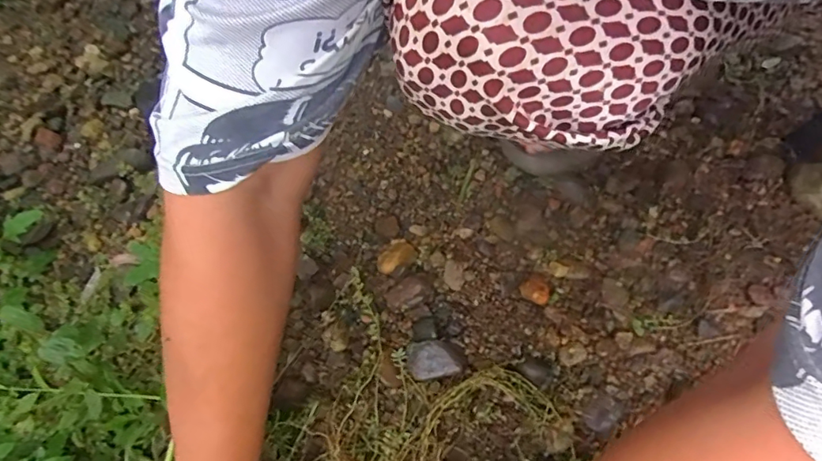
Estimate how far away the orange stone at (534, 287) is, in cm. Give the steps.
Endpoints: (519, 289), (551, 289)
Physical span ≈ 3.2 cm
Span in pixels = 551 - 519 = 32 px
Focal length ≈ 500 px
Depth = focal length × physical span / span in pixels = 500 × 3.2 / 32 = 50.0 cm
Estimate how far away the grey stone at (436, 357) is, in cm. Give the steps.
Endpoints: (406, 365), (464, 354)
Physical span ≈ 5.5 cm
Span in pixels = √((464 - 406)² + (365 - 354)²) = 59 px
Depth = focal length × physical span / span in pixels = 500 × 5.5 / 59 = 46.6 cm
